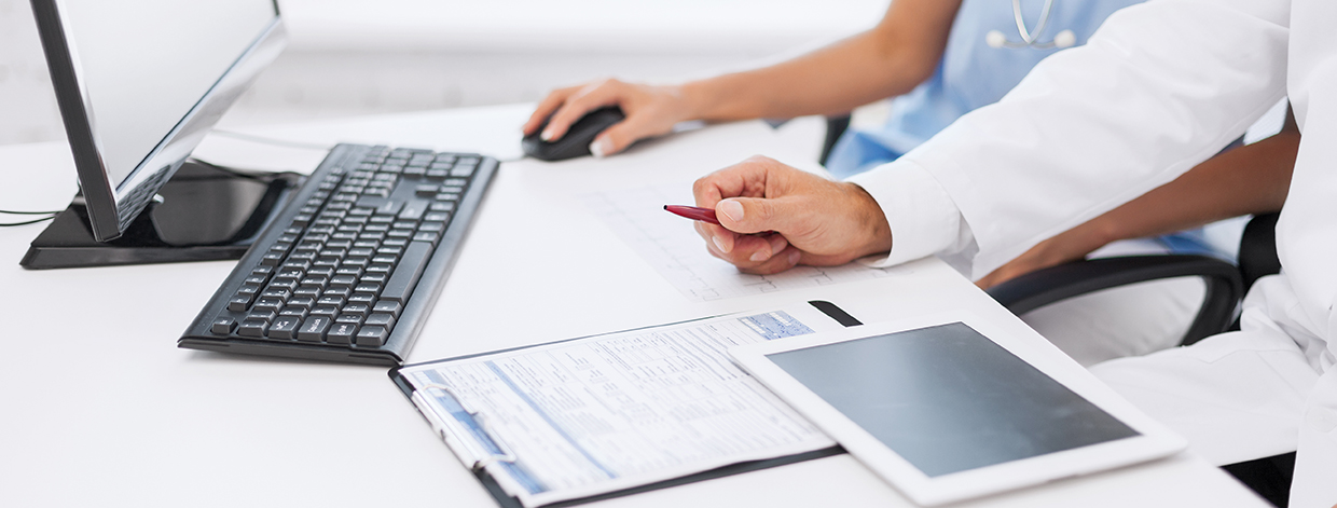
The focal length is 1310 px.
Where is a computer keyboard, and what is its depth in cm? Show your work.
Location: (348, 260)
Edge pixels: (190, 347), (490, 158)
Apparent size = √((490 − 190)² + (347 − 158)²) = 355 px
Real size ≈ 28.3 cm
Depth = focal length × real size / apparent size = 1310 × 28.3 / 355 = 104.4 cm
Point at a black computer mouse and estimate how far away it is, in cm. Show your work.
Location: (573, 135)
Edge pixels: (527, 154), (625, 115)
Apparent size = √((625 − 527)² + (154 − 115)²) = 105 px
Real size ≈ 11.4 cm
Depth = focal length × real size / apparent size = 1310 × 11.4 / 105 = 142.2 cm
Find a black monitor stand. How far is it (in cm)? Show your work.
Location: (171, 221)
Edge pixels: (18, 263), (300, 180)
Apparent size = √((300 − 18)² + (263 − 180)²) = 294 px
Real size ≈ 25.6 cm
Depth = focal length × real size / apparent size = 1310 × 25.6 / 294 = 114.1 cm
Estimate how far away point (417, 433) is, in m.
0.85
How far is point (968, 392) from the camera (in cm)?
87.8
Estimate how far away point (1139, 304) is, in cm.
135.8
